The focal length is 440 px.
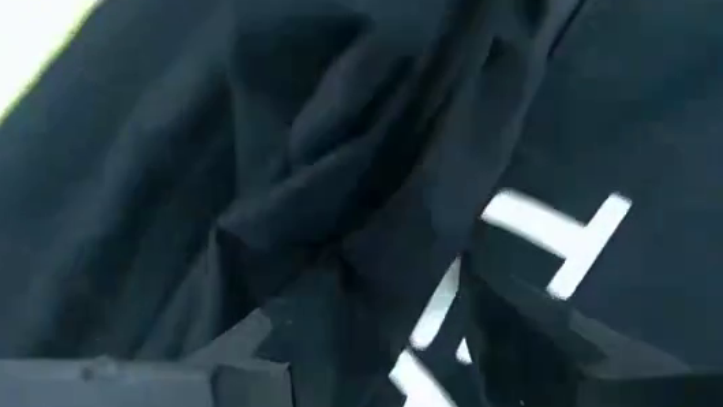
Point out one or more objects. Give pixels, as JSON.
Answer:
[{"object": "top fabric", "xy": [371, 290]}]

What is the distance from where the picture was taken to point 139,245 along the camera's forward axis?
12.9cm

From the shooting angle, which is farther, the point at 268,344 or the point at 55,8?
the point at 55,8

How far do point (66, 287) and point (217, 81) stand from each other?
2.89 inches

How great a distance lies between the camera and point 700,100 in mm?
117

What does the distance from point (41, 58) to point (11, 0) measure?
2.9cm

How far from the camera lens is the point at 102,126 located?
12.9cm

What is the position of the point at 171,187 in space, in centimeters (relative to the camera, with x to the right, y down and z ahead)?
(-5.6, -0.5, 12.9)

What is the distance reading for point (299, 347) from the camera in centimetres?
6.2

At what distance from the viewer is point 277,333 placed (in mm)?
66

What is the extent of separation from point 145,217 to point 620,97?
13.7cm

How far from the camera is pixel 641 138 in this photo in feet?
0.385

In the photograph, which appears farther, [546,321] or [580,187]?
[580,187]

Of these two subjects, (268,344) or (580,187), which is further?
(580,187)

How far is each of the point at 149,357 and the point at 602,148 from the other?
0.137 m

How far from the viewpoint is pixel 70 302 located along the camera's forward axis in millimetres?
126

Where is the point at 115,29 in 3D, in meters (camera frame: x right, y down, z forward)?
(-0.074, -0.052, 0.130)

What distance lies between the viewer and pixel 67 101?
0.129 meters
